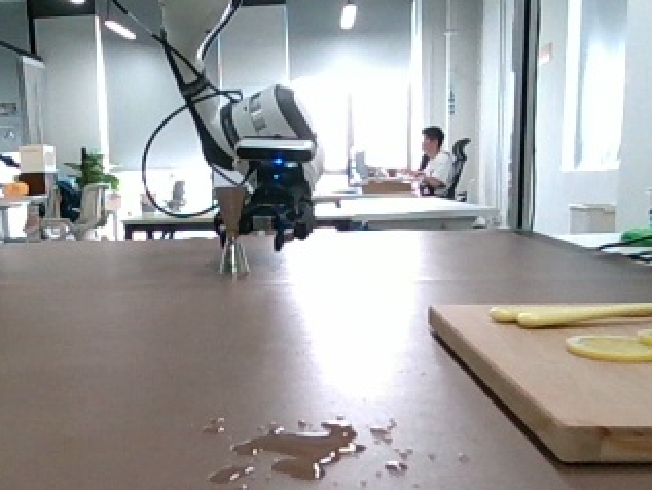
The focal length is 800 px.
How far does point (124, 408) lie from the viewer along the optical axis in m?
0.437

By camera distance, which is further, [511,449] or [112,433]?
[112,433]

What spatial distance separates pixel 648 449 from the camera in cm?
34.1

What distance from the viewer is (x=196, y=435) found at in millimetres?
386

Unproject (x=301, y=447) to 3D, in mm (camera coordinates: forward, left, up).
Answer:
(368, 12, -95)

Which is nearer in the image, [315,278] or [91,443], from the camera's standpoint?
[91,443]

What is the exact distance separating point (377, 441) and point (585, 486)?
9.8 cm

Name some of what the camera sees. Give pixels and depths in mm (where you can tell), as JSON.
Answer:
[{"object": "wet spill", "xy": [286, 451], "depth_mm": 362}, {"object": "jigger", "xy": [231, 256]}]

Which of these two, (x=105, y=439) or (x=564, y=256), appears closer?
(x=105, y=439)

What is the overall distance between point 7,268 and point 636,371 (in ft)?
3.289

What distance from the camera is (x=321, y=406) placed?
43.6 cm

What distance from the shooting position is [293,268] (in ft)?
3.636

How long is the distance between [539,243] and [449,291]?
550 millimetres

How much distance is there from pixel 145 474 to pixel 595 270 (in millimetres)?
798

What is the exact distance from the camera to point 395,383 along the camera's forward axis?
48.7 cm

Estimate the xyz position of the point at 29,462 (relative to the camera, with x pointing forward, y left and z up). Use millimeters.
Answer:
(347, 136, -100)

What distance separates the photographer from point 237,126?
3.537 ft

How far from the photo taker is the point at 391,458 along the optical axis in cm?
35.6
